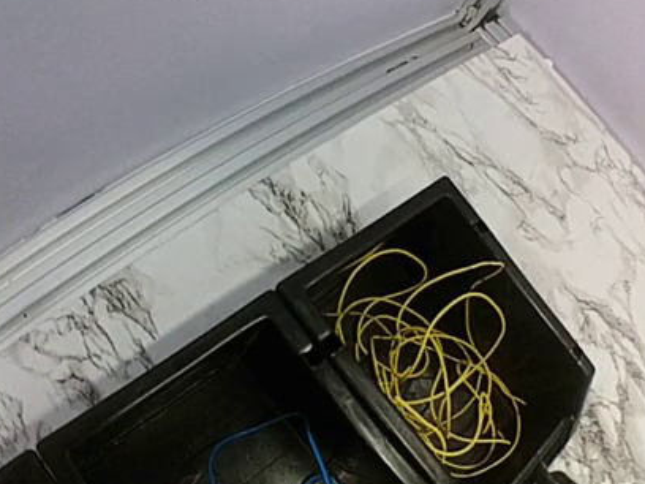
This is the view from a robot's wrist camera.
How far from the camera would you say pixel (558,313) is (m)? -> 0.377 meters
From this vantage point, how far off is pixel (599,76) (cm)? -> 50.8 centimeters
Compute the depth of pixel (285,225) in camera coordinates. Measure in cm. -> 33.5 centimeters
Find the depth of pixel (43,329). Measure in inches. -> 10.3 inches
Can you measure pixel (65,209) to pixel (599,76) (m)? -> 0.530 meters
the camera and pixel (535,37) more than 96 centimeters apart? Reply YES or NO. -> NO
